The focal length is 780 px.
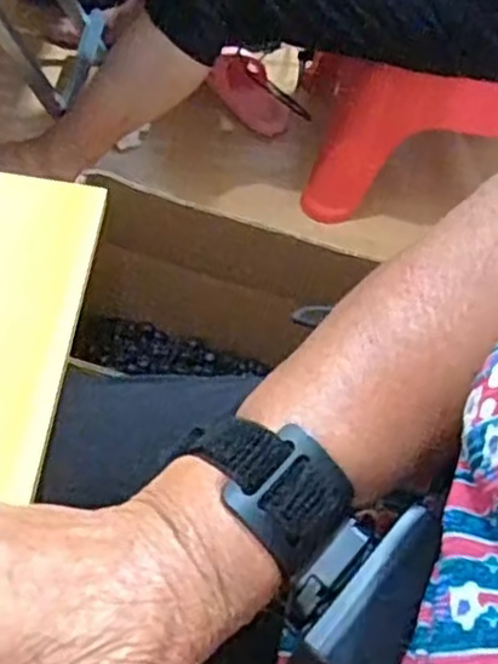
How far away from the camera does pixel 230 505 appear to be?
0.26 meters

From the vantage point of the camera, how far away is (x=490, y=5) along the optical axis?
35.49 inches

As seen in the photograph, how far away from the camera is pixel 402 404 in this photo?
28.1cm

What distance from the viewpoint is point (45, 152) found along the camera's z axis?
1103mm

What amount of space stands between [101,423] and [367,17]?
2.353 ft

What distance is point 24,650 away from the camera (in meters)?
0.20

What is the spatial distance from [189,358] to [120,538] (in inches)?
30.03

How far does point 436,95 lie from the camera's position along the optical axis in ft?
3.31

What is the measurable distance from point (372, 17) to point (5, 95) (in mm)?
650

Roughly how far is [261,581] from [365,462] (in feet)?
0.18

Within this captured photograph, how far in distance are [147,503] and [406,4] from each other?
83.4 cm

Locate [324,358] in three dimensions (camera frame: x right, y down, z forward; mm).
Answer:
(27, 8, 288)

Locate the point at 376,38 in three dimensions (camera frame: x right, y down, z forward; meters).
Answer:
(0.166, -0.383, 0.978)

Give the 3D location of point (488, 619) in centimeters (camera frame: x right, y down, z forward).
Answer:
(6.6, 7.9, 23.0)

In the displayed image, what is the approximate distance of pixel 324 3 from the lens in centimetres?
95.0

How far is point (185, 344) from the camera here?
3.304 feet

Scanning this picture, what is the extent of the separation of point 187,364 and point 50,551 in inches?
30.70

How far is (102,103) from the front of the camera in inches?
40.42
